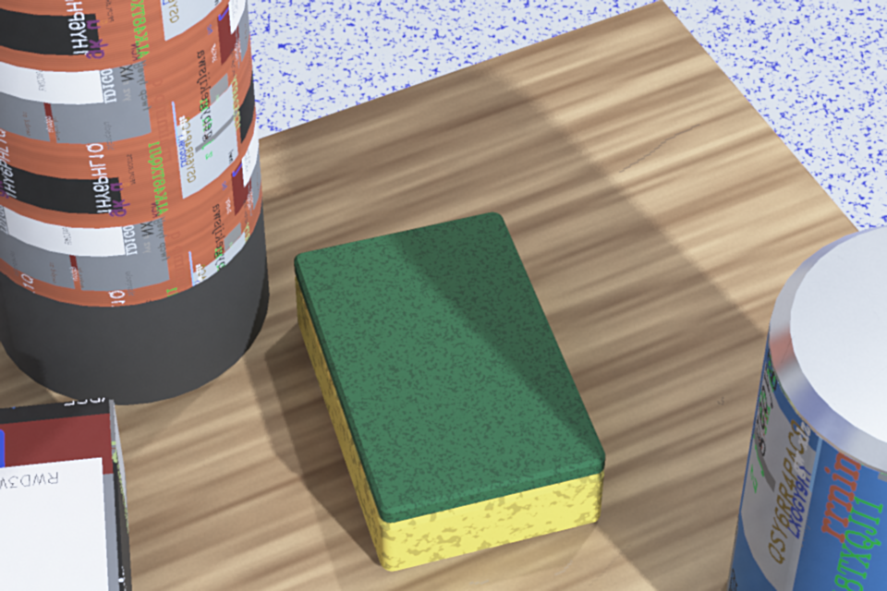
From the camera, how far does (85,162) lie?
56.5 cm

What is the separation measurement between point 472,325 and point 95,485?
4.24 inches

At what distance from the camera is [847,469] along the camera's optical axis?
49.4cm

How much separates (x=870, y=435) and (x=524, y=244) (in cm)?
20.0

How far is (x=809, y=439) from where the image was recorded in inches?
19.61

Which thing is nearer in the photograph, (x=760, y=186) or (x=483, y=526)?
(x=483, y=526)

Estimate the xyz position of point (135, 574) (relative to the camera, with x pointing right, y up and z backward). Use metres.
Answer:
(-0.077, -0.070, -0.598)

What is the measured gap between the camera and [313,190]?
687 millimetres

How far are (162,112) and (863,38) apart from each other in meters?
1.643

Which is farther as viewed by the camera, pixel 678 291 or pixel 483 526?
pixel 678 291

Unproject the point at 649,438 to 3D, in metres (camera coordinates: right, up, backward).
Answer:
(0.054, -0.038, -0.627)

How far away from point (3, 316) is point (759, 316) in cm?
20.5

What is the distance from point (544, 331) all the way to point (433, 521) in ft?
0.204

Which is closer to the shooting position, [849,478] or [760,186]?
[849,478]

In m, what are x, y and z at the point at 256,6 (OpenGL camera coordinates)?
(-0.169, 0.261, -2.156)

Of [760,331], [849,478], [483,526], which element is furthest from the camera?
[760,331]

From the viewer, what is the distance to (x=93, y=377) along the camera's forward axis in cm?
62.6

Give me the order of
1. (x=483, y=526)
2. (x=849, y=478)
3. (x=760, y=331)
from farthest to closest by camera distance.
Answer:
(x=760, y=331), (x=483, y=526), (x=849, y=478)

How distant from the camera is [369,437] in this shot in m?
0.593

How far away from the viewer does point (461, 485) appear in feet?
1.912

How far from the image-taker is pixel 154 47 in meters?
0.545

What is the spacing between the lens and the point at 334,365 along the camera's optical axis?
608mm

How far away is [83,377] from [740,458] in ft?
0.570
